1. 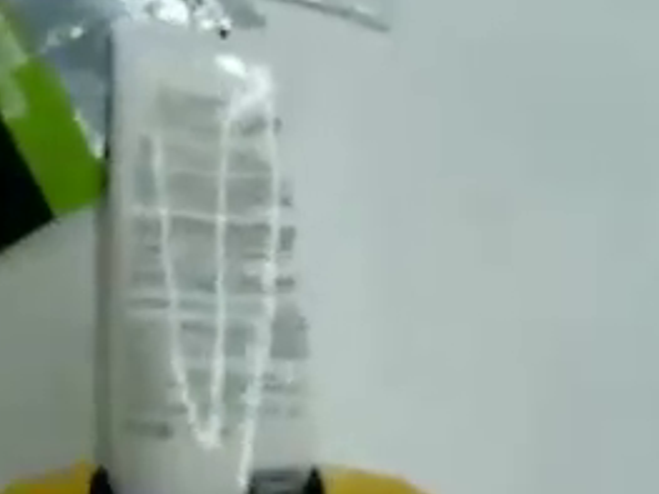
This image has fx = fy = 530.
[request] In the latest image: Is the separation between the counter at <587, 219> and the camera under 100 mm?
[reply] No
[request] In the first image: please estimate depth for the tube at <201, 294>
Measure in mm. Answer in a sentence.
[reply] It's roughly 109 mm from the lens.
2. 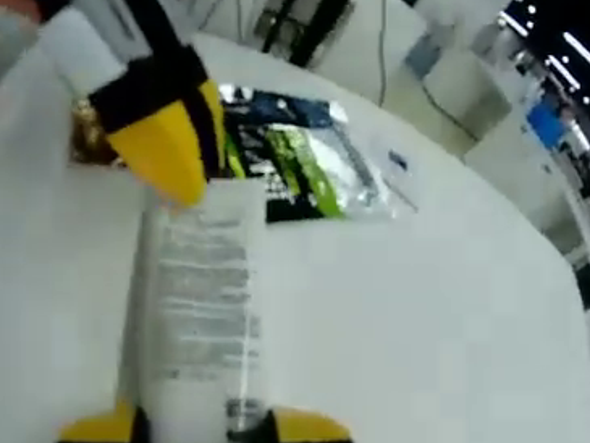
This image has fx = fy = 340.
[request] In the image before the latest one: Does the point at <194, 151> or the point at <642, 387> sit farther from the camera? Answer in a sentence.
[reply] My answer is the point at <642, 387>.
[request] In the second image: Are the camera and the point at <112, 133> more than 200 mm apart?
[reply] No
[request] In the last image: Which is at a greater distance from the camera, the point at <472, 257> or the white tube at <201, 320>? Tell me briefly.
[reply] the point at <472, 257>
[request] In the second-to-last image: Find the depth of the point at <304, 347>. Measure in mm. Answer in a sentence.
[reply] The camera is 115 mm from the point at <304, 347>.
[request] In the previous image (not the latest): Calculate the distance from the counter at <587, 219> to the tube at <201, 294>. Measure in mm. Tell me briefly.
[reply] Roughly 133 mm in a straight line.
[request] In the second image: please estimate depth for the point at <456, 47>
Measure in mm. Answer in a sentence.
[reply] I'd say 2688 mm.
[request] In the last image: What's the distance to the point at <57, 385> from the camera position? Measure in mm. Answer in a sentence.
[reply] I'd estimate 93 mm.
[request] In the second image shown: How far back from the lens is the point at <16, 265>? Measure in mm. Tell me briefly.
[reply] About 106 mm from the camera.
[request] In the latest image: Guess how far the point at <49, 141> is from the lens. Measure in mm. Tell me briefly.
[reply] Roughly 145 mm from the viewpoint.
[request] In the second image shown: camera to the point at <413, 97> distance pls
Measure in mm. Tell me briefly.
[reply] Depth: 2740 mm.
